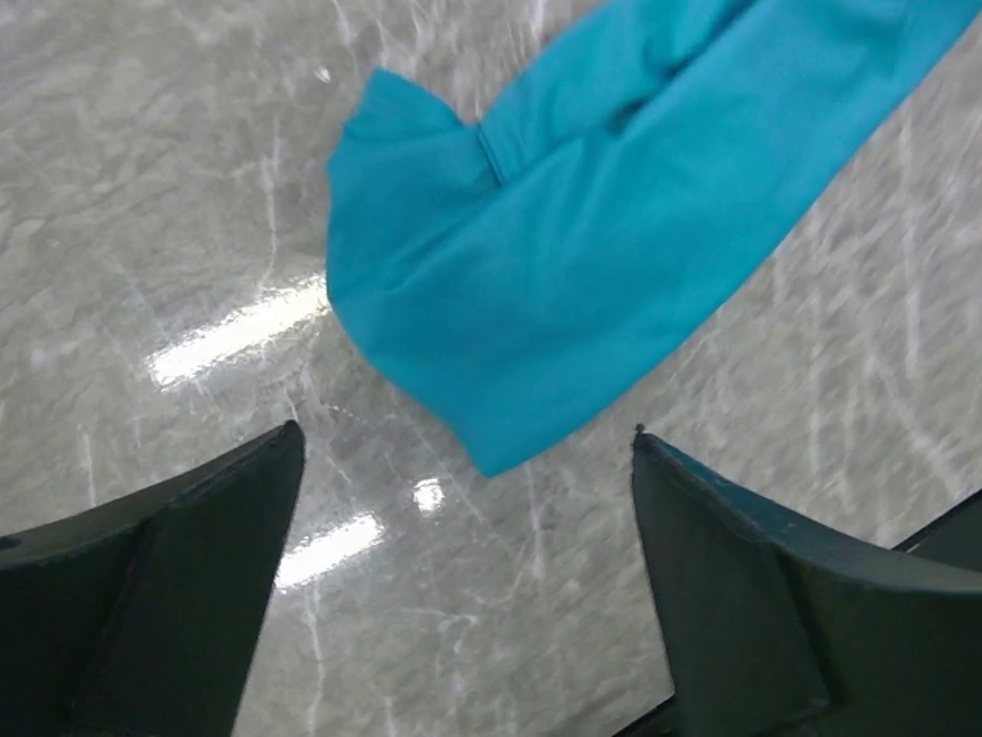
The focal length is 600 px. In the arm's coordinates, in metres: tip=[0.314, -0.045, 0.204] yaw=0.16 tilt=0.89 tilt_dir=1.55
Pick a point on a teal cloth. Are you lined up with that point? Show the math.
Teal cloth: at (523, 257)
Going straight down, the gripper lands at: (407, 398)
Offset right in the picture ≈ 0.058 m
Offset up in the picture ≈ 0.075 m
Picture right, in the arm's axes = (cos(yaw), sin(yaw)) = (cos(0.16), sin(0.16)) = (0.987, 0.159)
Picture up, in the arm's axes = (-sin(yaw), cos(yaw)) = (-0.159, 0.987)
Move = offset right × picture right + offset up × picture up = 0.058 × (0.987, 0.159) + 0.075 × (-0.159, 0.987) = (0.045, 0.083) m
Goal = tip + move = (0.314, -0.045) + (0.045, 0.083) = (0.359, 0.038) m
Length of the move = √(0.045² + 0.083²) = 0.094 m
Lined up (within 0.02 m)? 0.094 ≥ 0.02, so no
